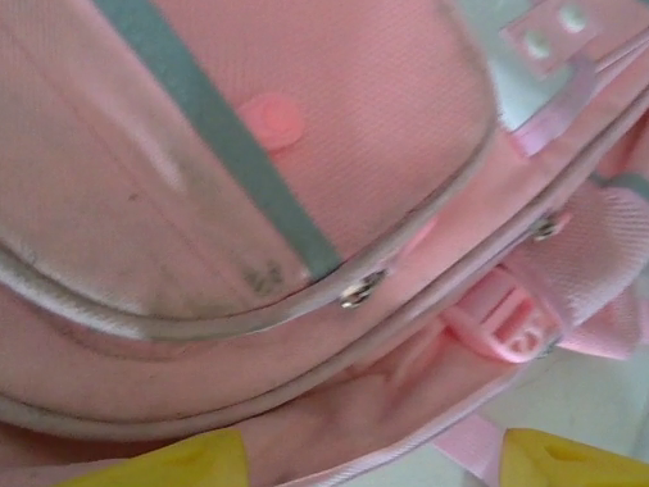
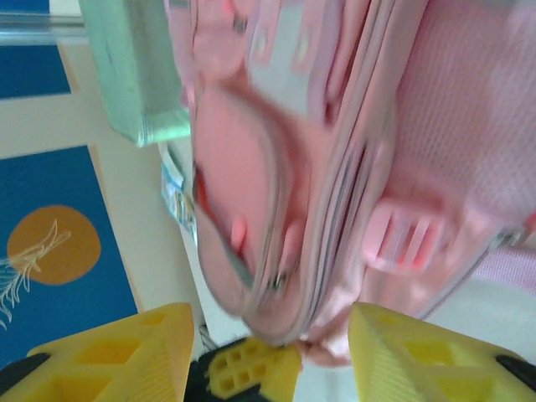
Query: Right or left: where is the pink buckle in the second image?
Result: Right
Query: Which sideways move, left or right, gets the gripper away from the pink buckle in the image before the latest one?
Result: Left
